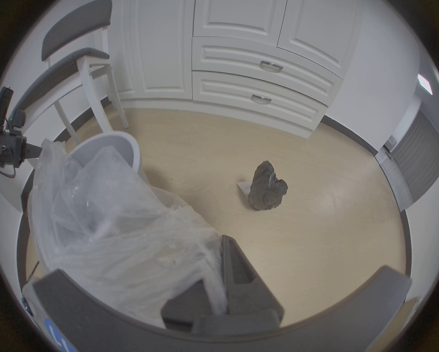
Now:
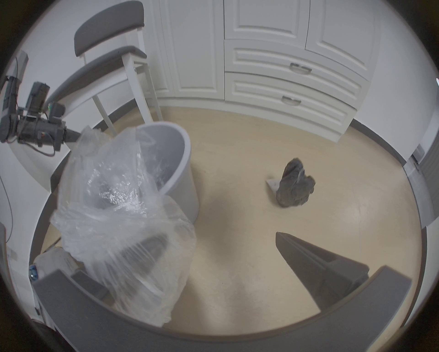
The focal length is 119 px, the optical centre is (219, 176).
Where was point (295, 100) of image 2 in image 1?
[265, 99]
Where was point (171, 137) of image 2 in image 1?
[126, 148]
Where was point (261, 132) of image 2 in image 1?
[231, 132]
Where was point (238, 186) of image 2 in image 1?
[208, 192]
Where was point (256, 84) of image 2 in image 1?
[225, 83]
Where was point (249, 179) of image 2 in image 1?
[219, 184]
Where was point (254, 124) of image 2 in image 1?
[223, 124]
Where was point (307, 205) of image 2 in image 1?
[281, 206]
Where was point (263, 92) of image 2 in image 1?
[232, 91]
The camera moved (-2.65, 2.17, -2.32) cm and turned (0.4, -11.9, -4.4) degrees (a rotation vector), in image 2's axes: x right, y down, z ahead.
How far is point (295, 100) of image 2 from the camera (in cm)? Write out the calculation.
In image 1: (265, 99)
Lens distortion: too large to triangulate
Depth by eye ~ 51.9 cm
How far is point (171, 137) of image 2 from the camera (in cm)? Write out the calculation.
In image 1: (126, 148)
Lens distortion: too large to triangulate
Depth by eye ~ 24.3 cm
